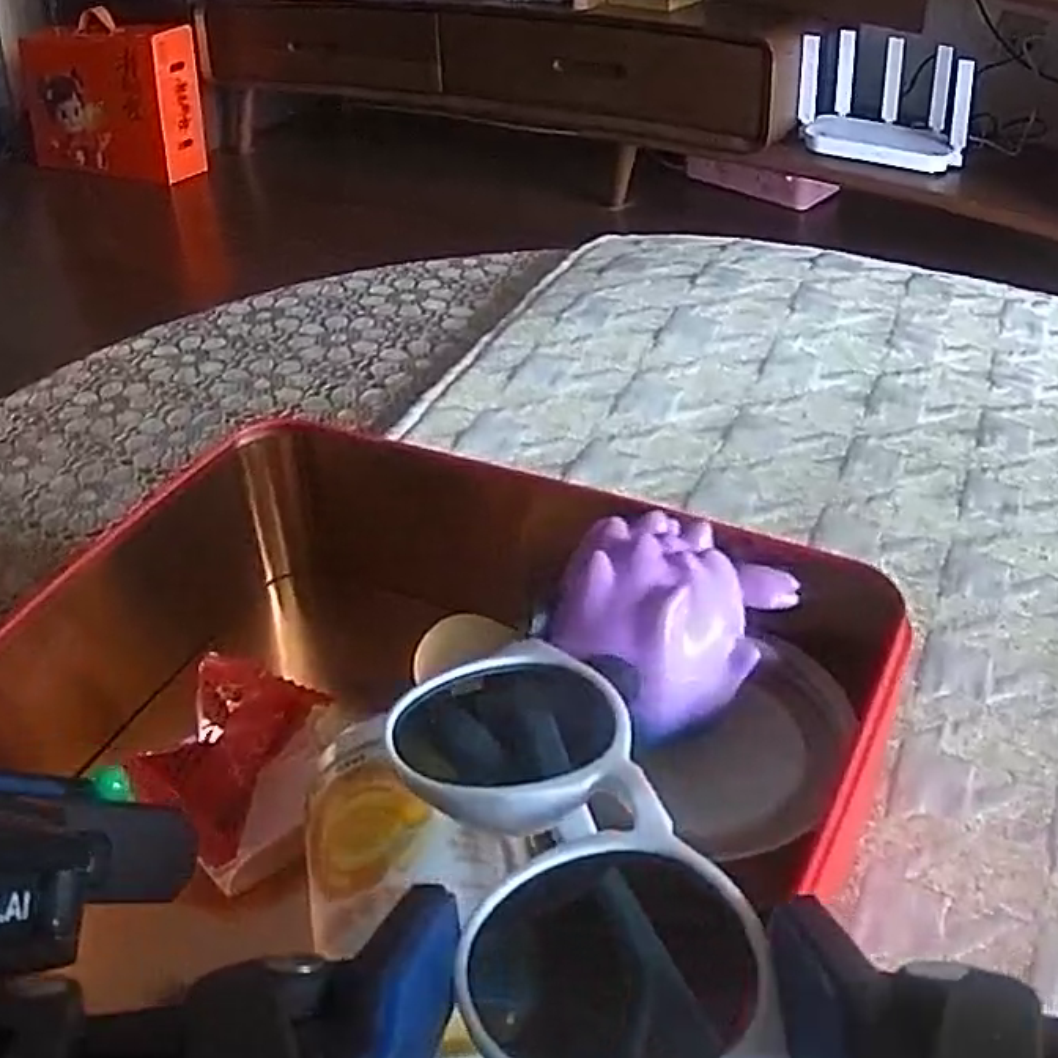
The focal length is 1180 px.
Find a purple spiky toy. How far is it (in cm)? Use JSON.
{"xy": [647, 595], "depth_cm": 23.3}
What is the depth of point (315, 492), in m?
0.315
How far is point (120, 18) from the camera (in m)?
1.999
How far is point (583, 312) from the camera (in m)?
0.469
